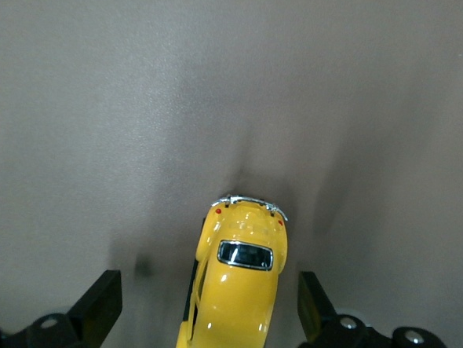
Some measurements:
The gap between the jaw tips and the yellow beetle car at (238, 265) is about 0.042 metres.
